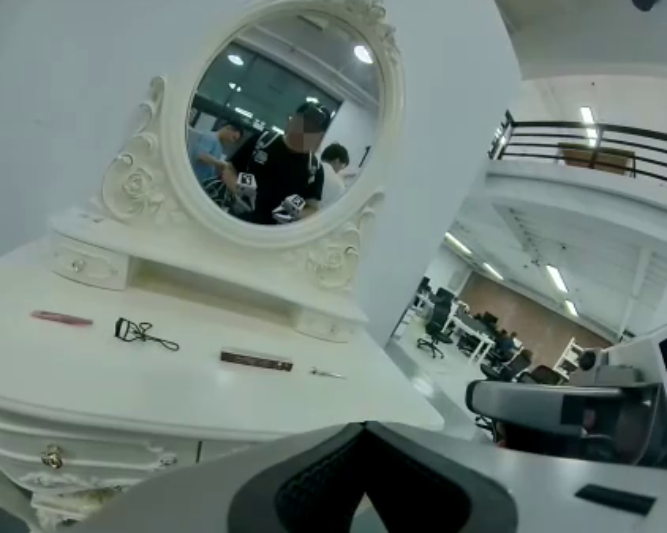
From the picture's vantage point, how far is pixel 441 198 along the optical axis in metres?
0.784

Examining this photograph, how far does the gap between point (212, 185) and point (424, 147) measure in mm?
593

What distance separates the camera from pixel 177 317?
0.415m

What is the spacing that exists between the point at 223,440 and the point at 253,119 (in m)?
0.644

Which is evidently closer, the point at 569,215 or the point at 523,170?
the point at 569,215

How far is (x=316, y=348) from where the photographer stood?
1.754 feet

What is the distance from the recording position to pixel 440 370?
11.102ft

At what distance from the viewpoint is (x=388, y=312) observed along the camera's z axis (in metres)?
0.846

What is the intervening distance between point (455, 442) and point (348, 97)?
2.432ft

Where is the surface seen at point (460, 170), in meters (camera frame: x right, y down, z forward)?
(0.444, -0.360, 0.780)

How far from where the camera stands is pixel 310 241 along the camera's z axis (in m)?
0.634

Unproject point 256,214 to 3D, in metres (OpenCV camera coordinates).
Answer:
(-0.192, -0.133, 0.599)

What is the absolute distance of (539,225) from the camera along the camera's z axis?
2744 millimetres

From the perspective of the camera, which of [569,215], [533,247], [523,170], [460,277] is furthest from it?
[460,277]

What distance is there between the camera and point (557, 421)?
0.084 metres

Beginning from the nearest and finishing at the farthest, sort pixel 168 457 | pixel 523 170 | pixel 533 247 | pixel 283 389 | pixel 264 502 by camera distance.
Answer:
1. pixel 264 502
2. pixel 168 457
3. pixel 283 389
4. pixel 523 170
5. pixel 533 247

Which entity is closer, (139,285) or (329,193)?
(139,285)

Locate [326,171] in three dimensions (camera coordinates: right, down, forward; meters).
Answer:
(-0.021, -0.254, 0.636)

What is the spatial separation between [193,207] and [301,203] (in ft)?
0.856

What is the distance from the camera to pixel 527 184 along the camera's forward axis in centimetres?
228.6

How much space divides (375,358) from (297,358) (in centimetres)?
25.6

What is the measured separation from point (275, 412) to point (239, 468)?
11.05 inches

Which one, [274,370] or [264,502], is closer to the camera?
[264,502]
